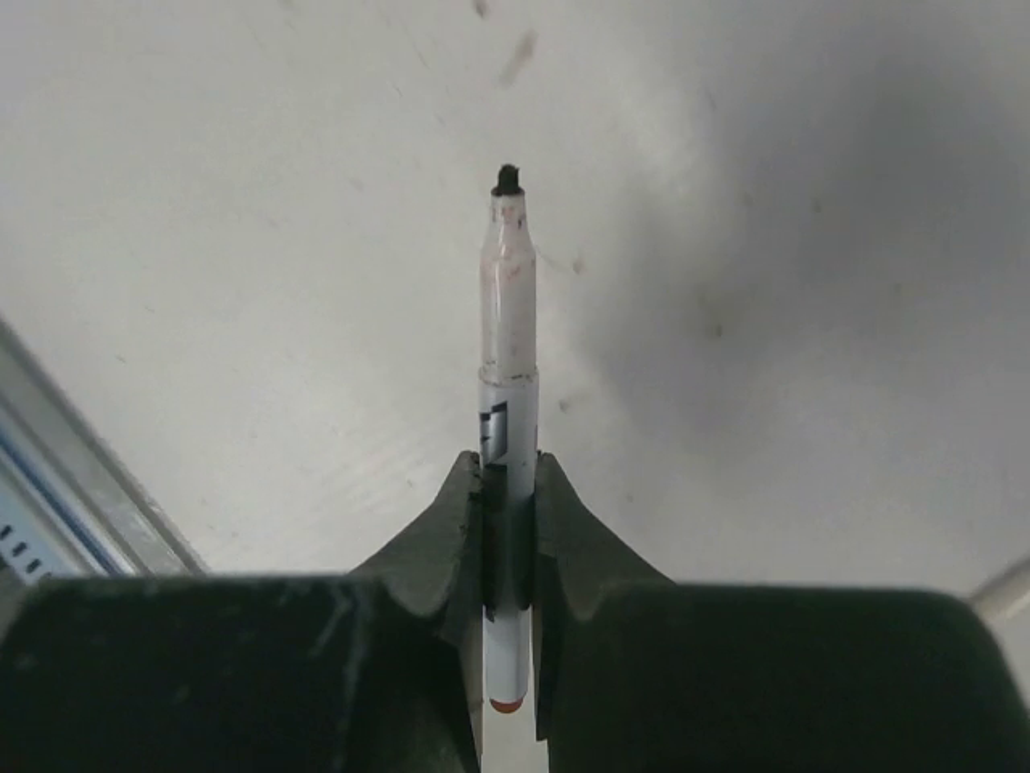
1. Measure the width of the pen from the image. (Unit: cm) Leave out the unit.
1.1
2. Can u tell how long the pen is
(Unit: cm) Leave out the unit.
10.7
